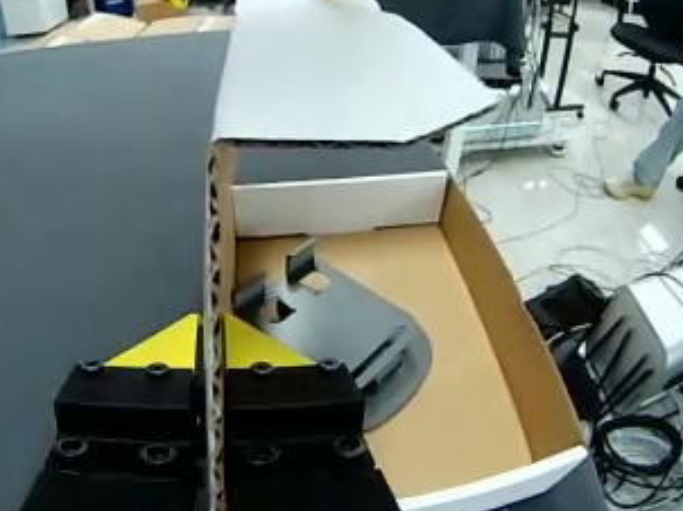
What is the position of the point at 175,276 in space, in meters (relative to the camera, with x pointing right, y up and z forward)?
(-0.096, -0.014, 0.269)

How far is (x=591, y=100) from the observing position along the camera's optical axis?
2429 mm

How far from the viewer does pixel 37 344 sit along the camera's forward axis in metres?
0.22

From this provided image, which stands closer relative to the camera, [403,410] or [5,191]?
[403,410]

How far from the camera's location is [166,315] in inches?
9.74

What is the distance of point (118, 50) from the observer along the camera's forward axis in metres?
0.56

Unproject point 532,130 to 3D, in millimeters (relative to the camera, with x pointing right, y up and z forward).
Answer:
(804, 456, 1808)

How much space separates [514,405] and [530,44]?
1778mm

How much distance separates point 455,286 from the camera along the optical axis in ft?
0.90

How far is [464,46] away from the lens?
52.53 inches

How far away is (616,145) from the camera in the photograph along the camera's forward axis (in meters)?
2.07

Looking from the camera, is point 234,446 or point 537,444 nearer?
point 234,446

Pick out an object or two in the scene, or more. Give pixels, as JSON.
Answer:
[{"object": "box wall", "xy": [222, 227]}]

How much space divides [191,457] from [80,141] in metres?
0.39

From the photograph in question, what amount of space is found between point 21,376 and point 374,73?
0.732ft

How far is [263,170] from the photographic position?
13.33 inches

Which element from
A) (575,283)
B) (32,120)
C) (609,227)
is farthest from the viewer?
(609,227)

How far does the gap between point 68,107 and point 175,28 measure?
122.5 centimetres
